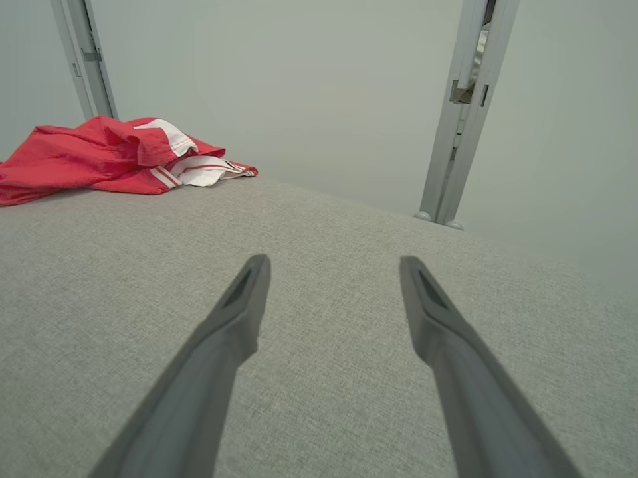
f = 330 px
Say the depth of the garment @ <98, 162>. In mm, please. Just the number. -> 430
Can you tell how far the spot at <45, 362> is from the camera? In mm, please. Just the number. -> 217
Depth-wise, how much farther is the spot at <238, 124> than the spot at <536, 279>? In mm, please. Just the number. -> 520
What distance is the spot at <113, 208> from the camera at? In mm, please. Just the number. -> 392
Which is further off, the spot at <102, 211> or the spot at <82, 351>? -> spot at <102, 211>
Estimate the real-world distance between the spot at <536, 279> and the garment @ <98, 162>. In mm, please. Just the number. -> 534
